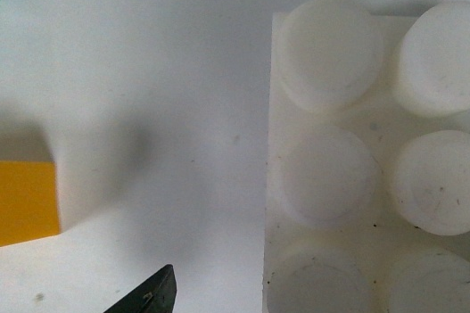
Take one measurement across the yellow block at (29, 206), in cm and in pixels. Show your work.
Real size ≈ 2.9 cm
Endpoints: (29, 161), (29, 239)
Size in pixels = 239 − 161 = 78 px
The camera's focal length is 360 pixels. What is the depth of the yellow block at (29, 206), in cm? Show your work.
Depth = focal length × real size ÷ size in pixels = 360 × 2.9 ÷ 78 = 13.4 cm
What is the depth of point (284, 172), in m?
0.08
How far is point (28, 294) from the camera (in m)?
0.15
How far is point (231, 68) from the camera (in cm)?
12.8
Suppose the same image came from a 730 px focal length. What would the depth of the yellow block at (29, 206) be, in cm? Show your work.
Depth = focal length × real size ÷ size in pixels = 730 × 2.9 ÷ 78 = 27.1 cm
